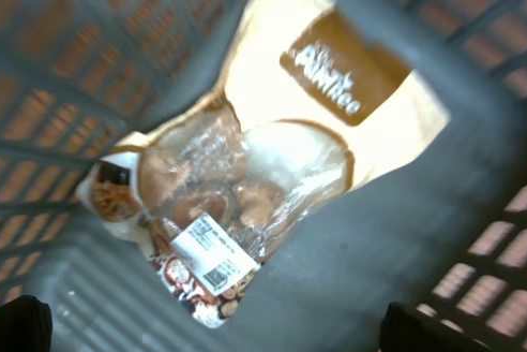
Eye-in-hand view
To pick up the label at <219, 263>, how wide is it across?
4.9cm
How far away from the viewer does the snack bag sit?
22.8cm
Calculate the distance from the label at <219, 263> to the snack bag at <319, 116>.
11.6cm
